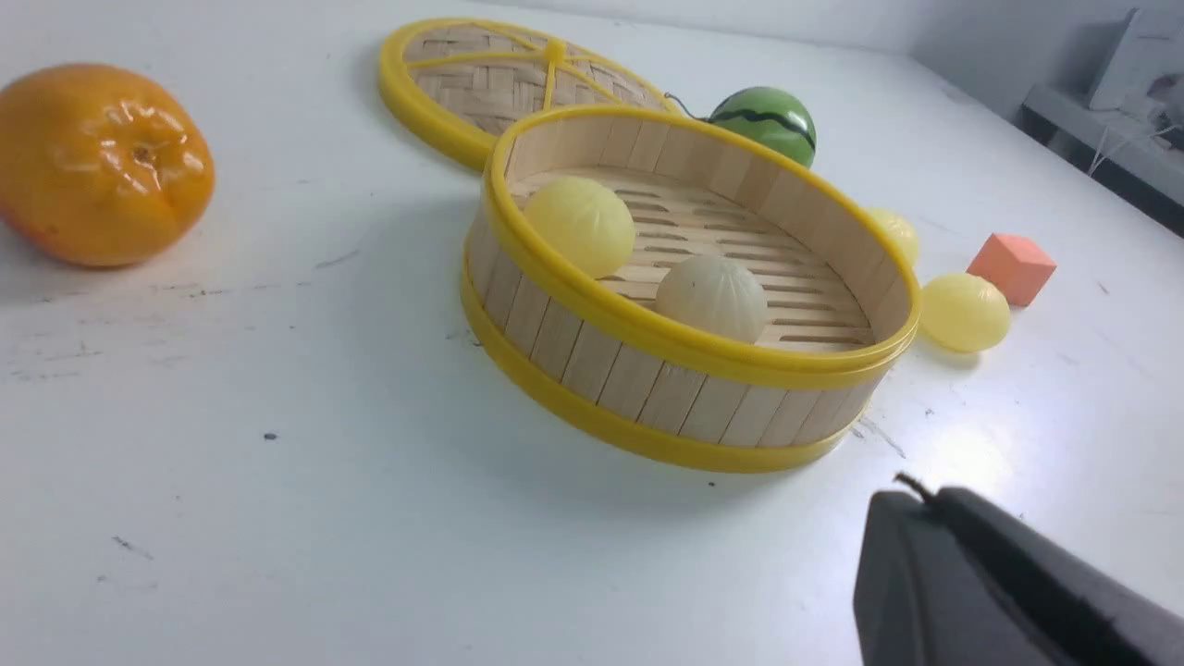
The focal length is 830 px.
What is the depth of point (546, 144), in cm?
46.0
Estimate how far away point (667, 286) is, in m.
0.381
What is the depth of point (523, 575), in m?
0.295
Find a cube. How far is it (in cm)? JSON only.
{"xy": [1013, 266], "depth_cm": 56.9}
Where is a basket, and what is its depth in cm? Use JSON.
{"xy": [647, 325], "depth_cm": 32.6}
